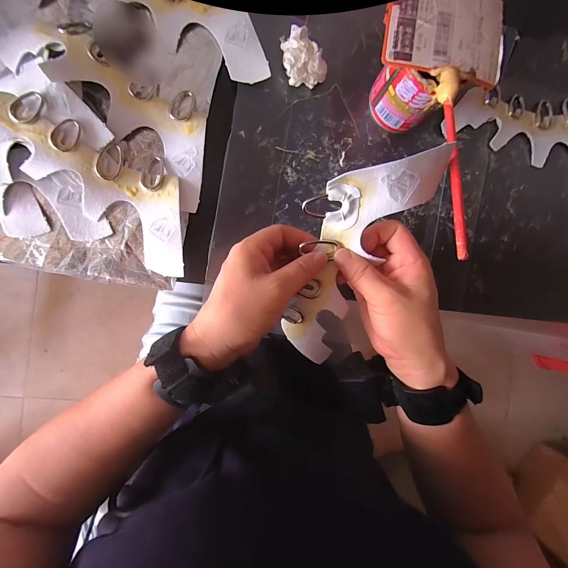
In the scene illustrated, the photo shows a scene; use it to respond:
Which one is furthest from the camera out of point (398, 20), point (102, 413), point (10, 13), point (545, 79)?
point (545, 79)

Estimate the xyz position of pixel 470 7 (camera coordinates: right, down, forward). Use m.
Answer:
(0.150, -0.222, 0.224)

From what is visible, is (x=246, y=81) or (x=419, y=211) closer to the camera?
(x=246, y=81)

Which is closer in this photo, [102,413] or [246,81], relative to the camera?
[102,413]

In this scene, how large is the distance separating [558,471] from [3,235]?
63.62 inches

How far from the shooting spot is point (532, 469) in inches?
41.01

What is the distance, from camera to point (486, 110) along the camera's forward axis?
0.974 ft

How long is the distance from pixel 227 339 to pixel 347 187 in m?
0.13

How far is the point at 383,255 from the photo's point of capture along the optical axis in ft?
0.76

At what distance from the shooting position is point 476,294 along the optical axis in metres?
0.31

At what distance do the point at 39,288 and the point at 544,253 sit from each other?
1.25 metres

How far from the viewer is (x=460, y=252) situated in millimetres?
182

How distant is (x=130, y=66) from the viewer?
253mm

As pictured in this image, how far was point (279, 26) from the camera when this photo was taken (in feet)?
0.89

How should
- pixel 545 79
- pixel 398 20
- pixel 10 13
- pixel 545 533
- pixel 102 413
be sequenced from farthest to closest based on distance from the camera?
1. pixel 545 533
2. pixel 545 79
3. pixel 10 13
4. pixel 398 20
5. pixel 102 413

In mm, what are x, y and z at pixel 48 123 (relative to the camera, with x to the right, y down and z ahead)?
(-198, -135, 235)

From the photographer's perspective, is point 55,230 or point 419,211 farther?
point 419,211

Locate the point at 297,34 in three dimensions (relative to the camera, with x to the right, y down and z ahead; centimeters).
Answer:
(1.2, -23.2, 25.9)

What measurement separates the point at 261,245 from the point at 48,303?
1.06 metres

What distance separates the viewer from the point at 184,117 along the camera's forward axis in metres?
0.27

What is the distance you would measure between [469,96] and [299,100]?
18.0 cm

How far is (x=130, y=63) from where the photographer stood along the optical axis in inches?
9.96

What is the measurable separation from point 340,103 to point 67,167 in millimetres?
264
